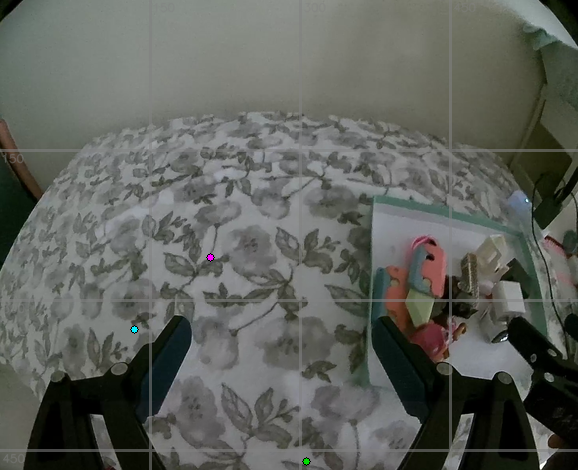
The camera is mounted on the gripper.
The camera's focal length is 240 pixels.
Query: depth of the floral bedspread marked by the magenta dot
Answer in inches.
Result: It's roughly 11.4 inches from the lens.
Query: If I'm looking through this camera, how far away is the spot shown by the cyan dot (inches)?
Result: Approximately 9.1 inches.
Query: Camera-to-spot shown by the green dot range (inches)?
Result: Estimated at 6.0 inches.
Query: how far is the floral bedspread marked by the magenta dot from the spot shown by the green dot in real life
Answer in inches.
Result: That's roughly 10.0 inches.
